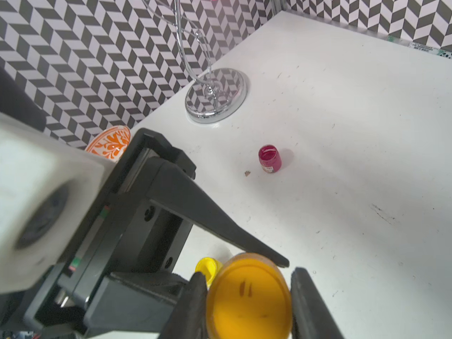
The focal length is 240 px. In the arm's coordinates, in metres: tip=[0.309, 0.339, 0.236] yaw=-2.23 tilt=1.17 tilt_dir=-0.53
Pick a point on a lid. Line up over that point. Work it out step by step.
Lid: at (248, 313)
Spot straight below the gripper: (247, 285)
Error right in the image ≈ 0.000 m
Error up in the image ≈ -0.009 m
Image right, in the arm's axes = (cos(yaw), sin(yaw)) = (cos(-2.23), sin(-2.23)) = (-0.612, -0.790)
Image up, in the arm's axes = (-sin(yaw), cos(yaw)) = (0.790, -0.612)
Move = error right · image right + error up · image up = 0.000 · (-0.612, -0.790) + (-0.009) · (0.790, -0.612) = (-0.007, 0.006) m
Target = tip + move = (0.309, 0.339) + (-0.007, 0.006) = (0.302, 0.345) m
Length of the move = √((-0.007)² + 0.006²) = 0.009 m
Lined up before moving (within 0.02 m)? 0.009 < 0.02, so yes
